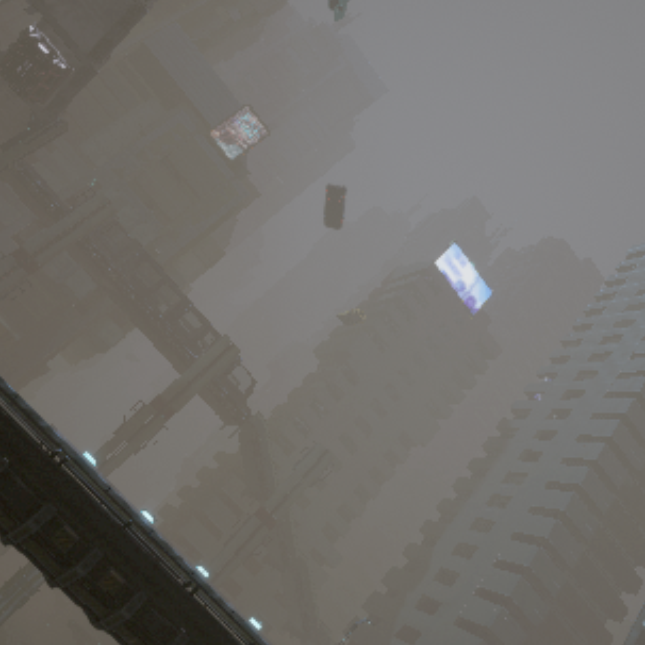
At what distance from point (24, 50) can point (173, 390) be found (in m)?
29.0

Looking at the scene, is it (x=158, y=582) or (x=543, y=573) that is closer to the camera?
(x=158, y=582)

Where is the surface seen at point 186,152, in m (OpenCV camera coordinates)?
(-15.06, -19.45, 78.57)

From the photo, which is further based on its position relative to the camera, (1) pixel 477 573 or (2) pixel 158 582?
(1) pixel 477 573

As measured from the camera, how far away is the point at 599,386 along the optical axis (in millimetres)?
69550

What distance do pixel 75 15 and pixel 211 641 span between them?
151 ft

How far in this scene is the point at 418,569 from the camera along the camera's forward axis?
6622cm

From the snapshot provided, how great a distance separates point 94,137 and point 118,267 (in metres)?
23.4

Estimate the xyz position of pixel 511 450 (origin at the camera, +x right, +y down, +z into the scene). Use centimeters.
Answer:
(2046, 1355, 7139)

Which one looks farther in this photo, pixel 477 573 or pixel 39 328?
pixel 39 328

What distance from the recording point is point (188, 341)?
6466 centimetres

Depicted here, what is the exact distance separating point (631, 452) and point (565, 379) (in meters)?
13.8

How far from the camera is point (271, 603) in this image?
7695 centimetres

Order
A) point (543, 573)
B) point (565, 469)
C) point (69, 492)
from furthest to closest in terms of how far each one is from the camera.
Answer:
point (565, 469) → point (543, 573) → point (69, 492)

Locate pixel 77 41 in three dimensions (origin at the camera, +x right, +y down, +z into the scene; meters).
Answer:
(-17.06, -19.96, 49.41)

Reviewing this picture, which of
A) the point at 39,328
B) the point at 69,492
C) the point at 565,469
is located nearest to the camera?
the point at 69,492

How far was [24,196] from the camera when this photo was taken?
2471 inches

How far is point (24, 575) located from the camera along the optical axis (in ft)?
151

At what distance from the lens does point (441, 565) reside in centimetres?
6419

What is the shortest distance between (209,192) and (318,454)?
33483 millimetres

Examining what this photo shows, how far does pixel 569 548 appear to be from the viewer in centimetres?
5824

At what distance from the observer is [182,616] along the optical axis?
15.3 m

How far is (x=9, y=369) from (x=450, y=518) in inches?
1821
